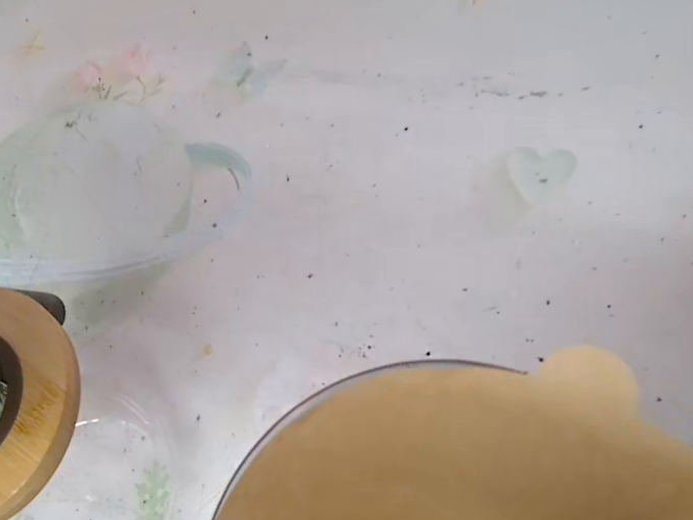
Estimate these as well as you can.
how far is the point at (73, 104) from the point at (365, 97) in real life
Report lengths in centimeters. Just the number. 21.5
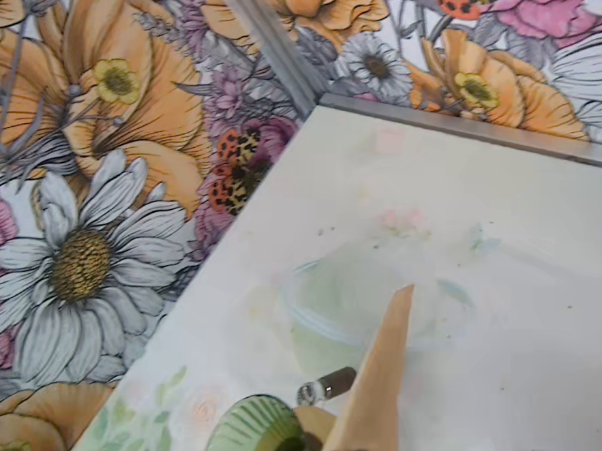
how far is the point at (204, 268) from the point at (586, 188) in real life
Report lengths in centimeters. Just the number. 55.8
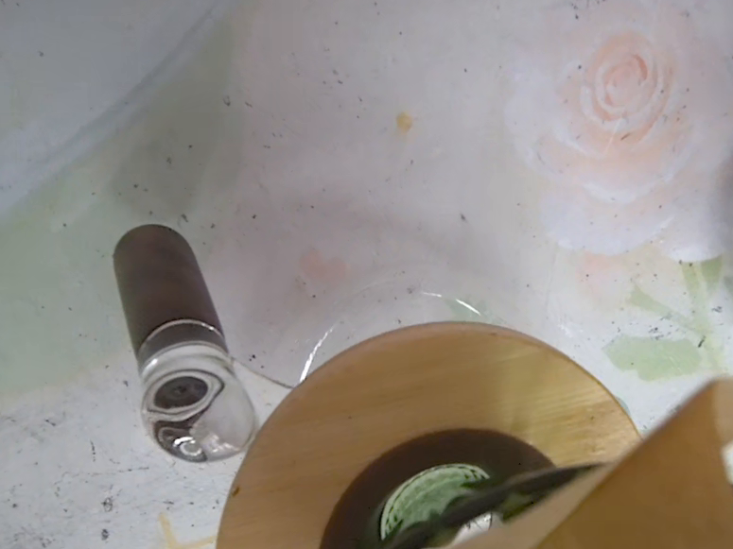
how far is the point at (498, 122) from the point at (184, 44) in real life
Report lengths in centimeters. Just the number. 11.0
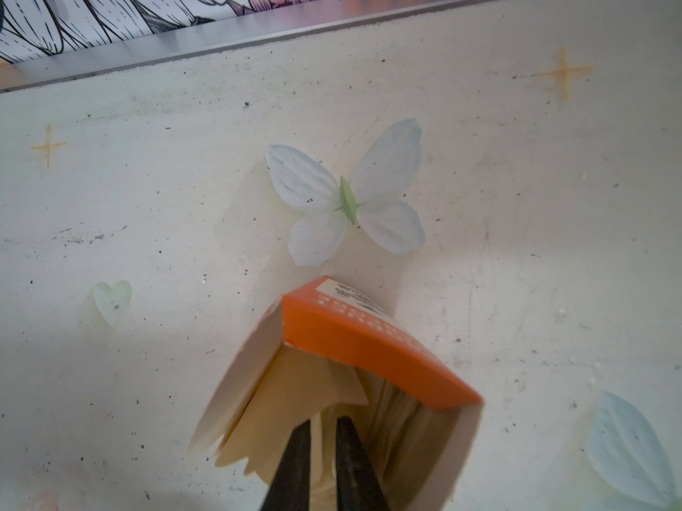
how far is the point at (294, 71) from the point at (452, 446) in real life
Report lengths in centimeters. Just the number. 22.6
